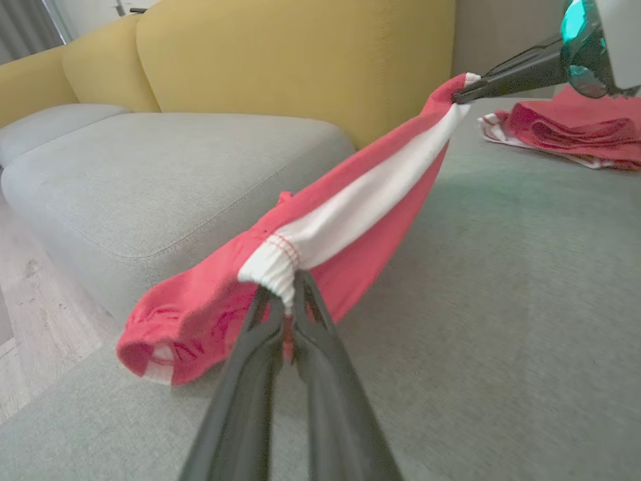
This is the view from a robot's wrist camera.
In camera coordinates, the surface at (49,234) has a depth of 65.5 cm.
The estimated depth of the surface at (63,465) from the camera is 17.9 cm.
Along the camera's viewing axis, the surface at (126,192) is 55.6 cm out.
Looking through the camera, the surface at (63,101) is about 196.6 cm away.
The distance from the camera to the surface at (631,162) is 33.3 cm.
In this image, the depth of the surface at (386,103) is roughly 71.8 cm.
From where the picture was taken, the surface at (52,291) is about 93.6 cm away.
